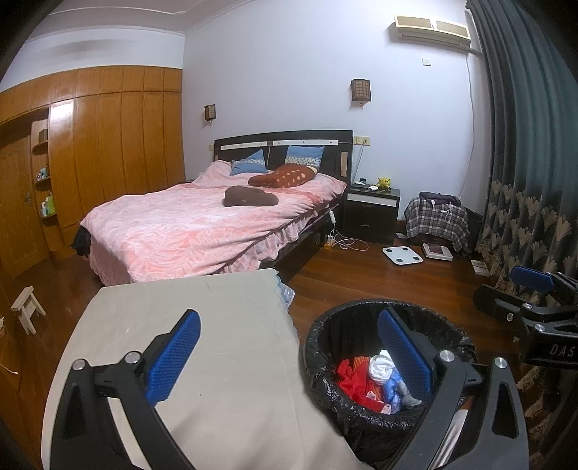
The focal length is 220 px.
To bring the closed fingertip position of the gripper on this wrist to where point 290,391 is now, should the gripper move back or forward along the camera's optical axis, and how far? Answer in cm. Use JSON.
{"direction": "forward", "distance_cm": 16.4}

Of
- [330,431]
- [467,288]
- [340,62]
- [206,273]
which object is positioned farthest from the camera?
[340,62]

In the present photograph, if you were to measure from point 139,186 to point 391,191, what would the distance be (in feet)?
10.826

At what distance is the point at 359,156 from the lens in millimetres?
2044

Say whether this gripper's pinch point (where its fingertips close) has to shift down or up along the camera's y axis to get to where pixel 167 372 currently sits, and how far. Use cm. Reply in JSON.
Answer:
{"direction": "down", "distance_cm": 1.8}

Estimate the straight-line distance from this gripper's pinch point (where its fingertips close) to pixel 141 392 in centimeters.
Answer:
9.6

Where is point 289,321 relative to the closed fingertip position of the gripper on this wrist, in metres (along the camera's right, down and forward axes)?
(0.002, 0.128, 0.332)

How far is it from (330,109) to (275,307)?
221.5 centimetres

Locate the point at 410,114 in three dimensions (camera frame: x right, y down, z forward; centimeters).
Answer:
(118.3, -127.7, 162.7)

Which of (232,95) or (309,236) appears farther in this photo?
(232,95)

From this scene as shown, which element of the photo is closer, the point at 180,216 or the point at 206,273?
the point at 206,273

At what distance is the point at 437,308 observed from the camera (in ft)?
3.547

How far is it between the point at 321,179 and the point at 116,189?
2.743 metres

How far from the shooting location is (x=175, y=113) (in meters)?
2.812

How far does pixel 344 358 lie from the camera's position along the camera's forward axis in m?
0.446

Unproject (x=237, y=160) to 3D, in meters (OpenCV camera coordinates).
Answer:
(-0.605, -1.011, 2.426)

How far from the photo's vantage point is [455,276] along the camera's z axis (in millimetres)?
1353

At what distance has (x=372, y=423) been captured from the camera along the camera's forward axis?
19.9 cm

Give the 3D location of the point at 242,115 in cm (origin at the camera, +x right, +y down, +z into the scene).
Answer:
(-60.6, -170.7, 247.2)

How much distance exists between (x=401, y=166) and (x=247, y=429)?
2.271 m

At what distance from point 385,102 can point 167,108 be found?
10.334 ft

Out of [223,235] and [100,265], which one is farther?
[100,265]

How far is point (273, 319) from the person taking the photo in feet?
1.484

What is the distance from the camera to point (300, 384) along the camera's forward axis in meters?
0.307

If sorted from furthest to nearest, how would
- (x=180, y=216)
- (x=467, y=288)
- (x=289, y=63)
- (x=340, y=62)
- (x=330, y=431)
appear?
1. (x=289, y=63)
2. (x=340, y=62)
3. (x=467, y=288)
4. (x=180, y=216)
5. (x=330, y=431)

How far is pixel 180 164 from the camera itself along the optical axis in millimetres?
3243

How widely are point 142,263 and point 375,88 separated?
7.774 ft
